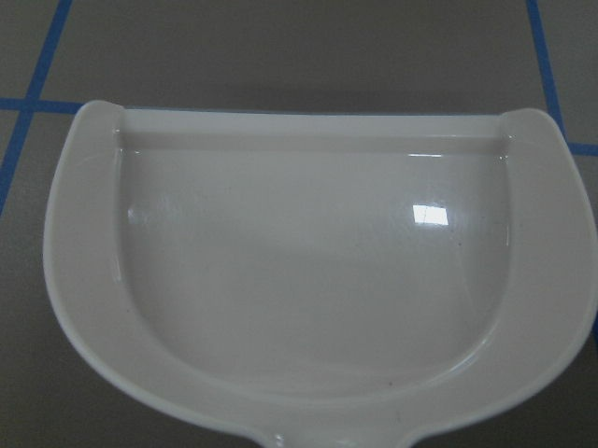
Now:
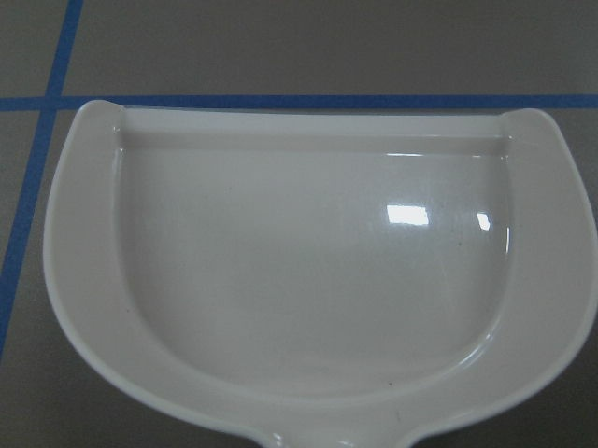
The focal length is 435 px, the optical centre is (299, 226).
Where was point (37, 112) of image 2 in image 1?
[16, 113]
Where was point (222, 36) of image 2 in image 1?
[182, 60]
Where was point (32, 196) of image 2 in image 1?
[6, 185]
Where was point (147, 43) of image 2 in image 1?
[116, 60]
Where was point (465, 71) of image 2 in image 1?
[383, 108]
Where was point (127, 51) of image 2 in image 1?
[99, 66]
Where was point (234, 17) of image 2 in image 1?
[195, 44]
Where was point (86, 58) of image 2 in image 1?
[63, 69]
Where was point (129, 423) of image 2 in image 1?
[70, 375]
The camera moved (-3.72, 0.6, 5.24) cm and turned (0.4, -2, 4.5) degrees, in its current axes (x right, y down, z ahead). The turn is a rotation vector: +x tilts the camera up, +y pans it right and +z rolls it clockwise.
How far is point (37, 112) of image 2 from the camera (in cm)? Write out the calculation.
In image 1: (16, 113)
Lens distortion: small
Without the rotation = (16, 113) rotated by (-0.4, 2, -4.5) degrees = (30, 140)
Parallax in y = 140 − 112 = 28 px
Pixels from centre = 140 − 226 = -86 px
Depth = (focal length × move down − pixels from centre × move ahead) ÷ parallax = (435 × 0.6 − (-86) × 5.24) ÷ 28 = (261 − (-450.64)) ÷ 28 = 711.64 ÷ 28 = 25.4 cm
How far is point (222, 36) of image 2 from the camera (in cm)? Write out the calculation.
In image 1: (182, 60)
Lens distortion: small
Without the rotation = (182, 60) rotated by (-0.4, 2, -4.5) degrees = (186, 74)
Parallax in y = 74 − 36 = 38 px
Pixels from centre = 74 − 226 = -152 px
Depth = (focal length × move down − pixels from centre × move ahead) ÷ parallax = (435 × 0.6 − (-152) × 5.24) ÷ 38 = (261 − (-796.48)) ÷ 38 = 1057.48 ÷ 38 = 27.8 cm
